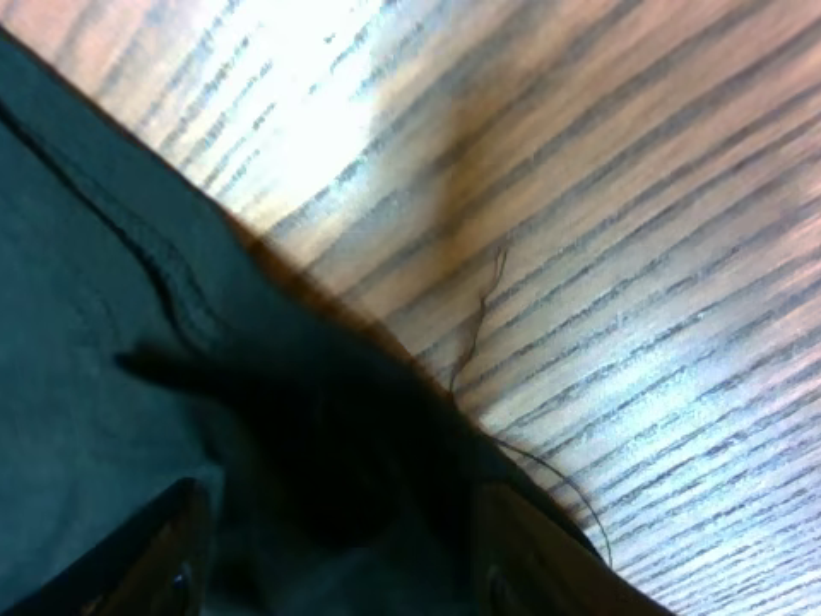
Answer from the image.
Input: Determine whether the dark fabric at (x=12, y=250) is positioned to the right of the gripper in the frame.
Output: Nope.
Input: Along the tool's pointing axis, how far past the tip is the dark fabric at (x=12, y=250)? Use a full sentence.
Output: Depth-wise, along the approach, the dark fabric at (x=12, y=250) lies in front of the fingers by 1.4 inches.
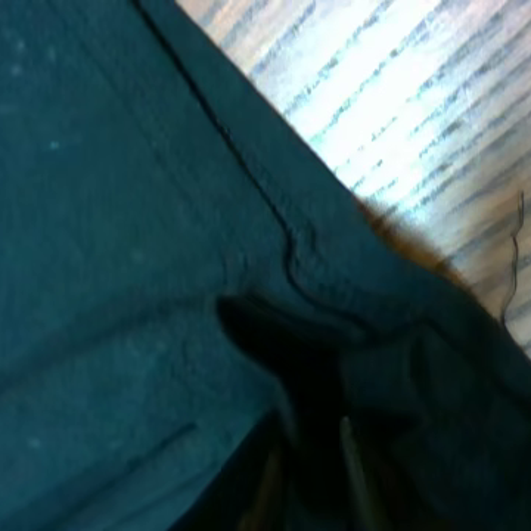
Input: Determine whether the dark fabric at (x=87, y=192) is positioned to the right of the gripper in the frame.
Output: Nope.
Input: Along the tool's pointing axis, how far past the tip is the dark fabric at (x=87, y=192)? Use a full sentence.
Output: Depth-wise, along the approach, the dark fabric at (x=87, y=192) lies in front of the fingers by 2.2 inches.
